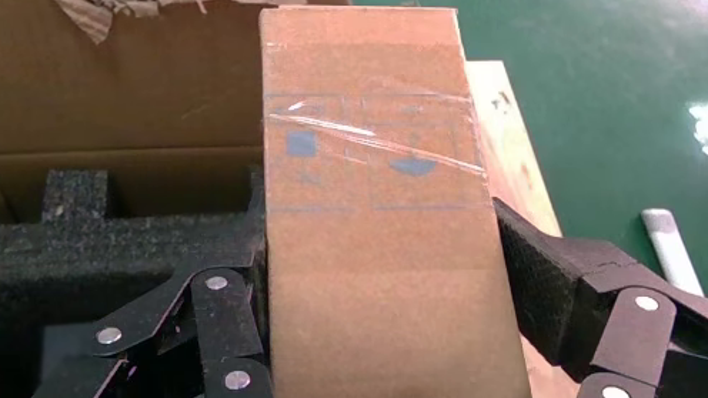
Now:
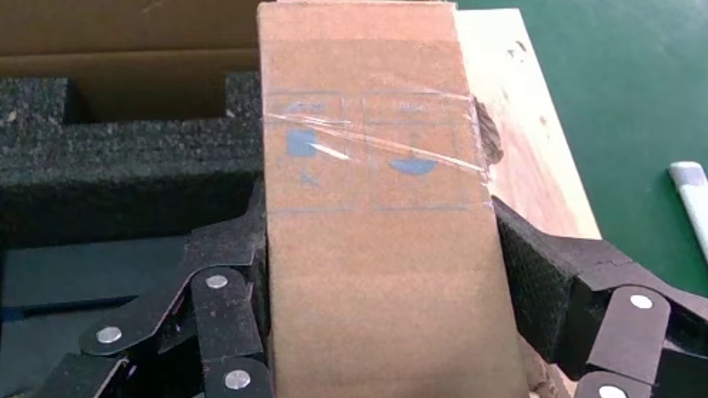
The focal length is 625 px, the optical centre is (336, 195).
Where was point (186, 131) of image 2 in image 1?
[217, 225]
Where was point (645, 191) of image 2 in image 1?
[620, 237]
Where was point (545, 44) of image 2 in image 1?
[527, 94]
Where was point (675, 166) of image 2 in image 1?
[647, 213]
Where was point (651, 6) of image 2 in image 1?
[625, 57]
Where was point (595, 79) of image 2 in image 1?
[573, 127]
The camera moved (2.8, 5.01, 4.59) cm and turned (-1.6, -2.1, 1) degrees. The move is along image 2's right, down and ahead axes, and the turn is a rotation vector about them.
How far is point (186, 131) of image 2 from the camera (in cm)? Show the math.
Same point in image 1: (217, 225)
Lens distortion: small
With the camera's turn undone = (217, 225) rotated by (1.6, 2.1, -1) degrees = (241, 209)
Shift in y = 209 - 131 = 78 px
Pixels from centre = 209 - 195 = 14 px
Depth = (focal length × move down - pixels from centre × move ahead) / shift = (625 × 5.01 - 14 × 4.59) / 78 = (3131.25 - 64.26) / 78 = 3066.99 / 78 = 39.3 cm
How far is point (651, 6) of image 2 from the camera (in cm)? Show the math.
Same point in image 1: (625, 57)
Lens distortion: small
With the camera's turn undone = (625, 57) rotated by (1.6, 2.1, -1) degrees = (653, 31)
Shift in y = 31 - 6 = 25 px
Pixels from centre = 31 - 195 = -164 px
Depth = (focal length × move down - pixels from centre × move ahead) / shift = (625 × 5.01 - (-164) × 4.59) / 25 = (3131.25 - (-752.76)) / 25 = 3884.01 / 25 = 155.4 cm
